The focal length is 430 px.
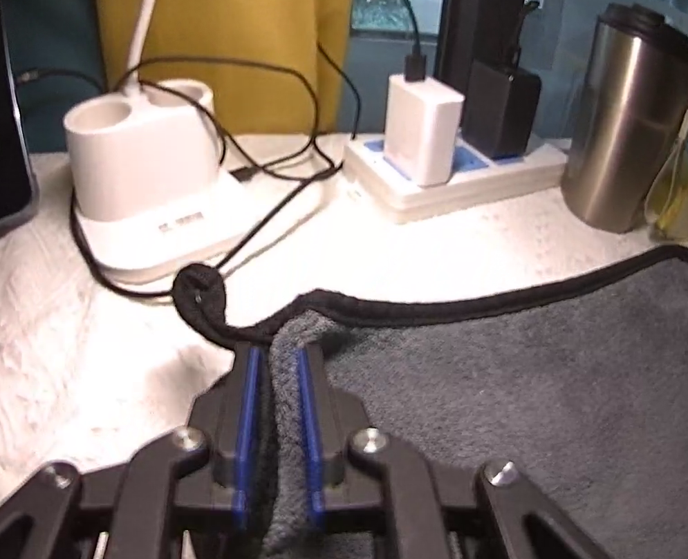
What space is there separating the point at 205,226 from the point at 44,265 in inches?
3.89

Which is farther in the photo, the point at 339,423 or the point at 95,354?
the point at 95,354

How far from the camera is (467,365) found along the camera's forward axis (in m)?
0.148

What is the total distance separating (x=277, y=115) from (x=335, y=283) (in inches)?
5.51

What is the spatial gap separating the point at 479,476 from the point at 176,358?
0.462 ft

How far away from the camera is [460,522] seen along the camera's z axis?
0.070 meters

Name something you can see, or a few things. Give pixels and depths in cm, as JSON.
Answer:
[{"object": "power strip", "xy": [457, 174], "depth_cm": 27.1}, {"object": "grey towel", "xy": [540, 402], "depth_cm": 14.4}]

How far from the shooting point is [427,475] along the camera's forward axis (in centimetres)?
7.2

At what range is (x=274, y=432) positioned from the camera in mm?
111

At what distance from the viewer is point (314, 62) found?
0.255 m

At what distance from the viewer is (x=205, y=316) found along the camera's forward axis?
0.141 meters

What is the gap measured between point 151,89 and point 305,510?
0.231 m

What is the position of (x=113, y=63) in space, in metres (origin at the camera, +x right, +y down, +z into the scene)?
(-0.149, -0.145, 0.226)

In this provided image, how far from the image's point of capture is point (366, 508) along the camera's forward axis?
0.070 m

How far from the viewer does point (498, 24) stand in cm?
37.7

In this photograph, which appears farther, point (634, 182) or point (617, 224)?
point (617, 224)

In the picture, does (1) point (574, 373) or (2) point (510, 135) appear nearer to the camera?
(1) point (574, 373)

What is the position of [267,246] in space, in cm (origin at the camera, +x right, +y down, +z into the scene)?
(-4.3, -1.8, 23.4)
